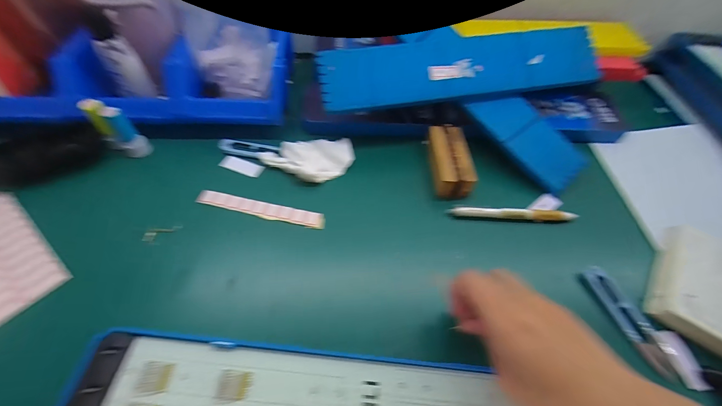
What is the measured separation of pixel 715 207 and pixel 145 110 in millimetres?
737

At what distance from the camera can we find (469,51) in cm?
37.8

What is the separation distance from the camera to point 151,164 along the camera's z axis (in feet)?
1.24

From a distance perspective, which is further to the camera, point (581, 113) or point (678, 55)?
point (678, 55)

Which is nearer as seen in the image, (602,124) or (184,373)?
(184,373)

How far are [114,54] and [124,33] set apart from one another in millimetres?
26

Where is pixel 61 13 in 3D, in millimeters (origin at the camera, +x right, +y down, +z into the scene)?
(-373, -237, 380)

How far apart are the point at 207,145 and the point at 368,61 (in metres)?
0.22

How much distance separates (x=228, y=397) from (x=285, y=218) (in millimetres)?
165

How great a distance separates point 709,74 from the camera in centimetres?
45.3

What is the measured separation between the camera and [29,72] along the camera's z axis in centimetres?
38.0

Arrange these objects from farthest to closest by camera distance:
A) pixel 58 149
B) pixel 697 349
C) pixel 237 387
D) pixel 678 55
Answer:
pixel 678 55 → pixel 58 149 → pixel 697 349 → pixel 237 387

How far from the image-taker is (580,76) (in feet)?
1.27

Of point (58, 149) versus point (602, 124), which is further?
point (602, 124)

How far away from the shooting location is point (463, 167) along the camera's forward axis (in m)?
0.35

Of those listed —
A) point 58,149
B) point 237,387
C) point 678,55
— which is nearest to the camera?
point 237,387

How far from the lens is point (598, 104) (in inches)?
17.87

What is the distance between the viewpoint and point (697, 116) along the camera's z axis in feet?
1.52

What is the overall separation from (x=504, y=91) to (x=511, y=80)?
0.051 feet

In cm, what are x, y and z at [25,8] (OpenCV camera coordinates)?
(-38.9, -22.6, 35.4)

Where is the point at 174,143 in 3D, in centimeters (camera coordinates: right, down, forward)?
(-23.1, -7.5, 37.9)

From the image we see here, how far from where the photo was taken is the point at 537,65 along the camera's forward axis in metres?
0.39

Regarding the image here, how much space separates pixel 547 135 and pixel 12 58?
65.2 cm
